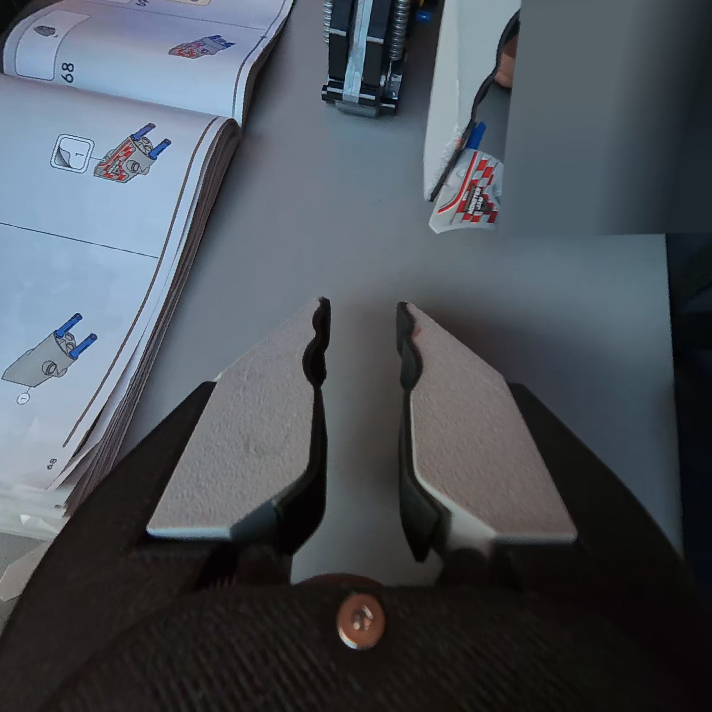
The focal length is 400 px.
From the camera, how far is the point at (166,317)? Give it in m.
approx. 0.171 metres
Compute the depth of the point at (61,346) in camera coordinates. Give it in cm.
approx. 16.2 centimetres
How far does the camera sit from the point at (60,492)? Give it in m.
approx. 0.138 metres
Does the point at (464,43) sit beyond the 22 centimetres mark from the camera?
no
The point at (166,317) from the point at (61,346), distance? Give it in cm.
approx. 4.0 centimetres
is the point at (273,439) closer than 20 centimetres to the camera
yes
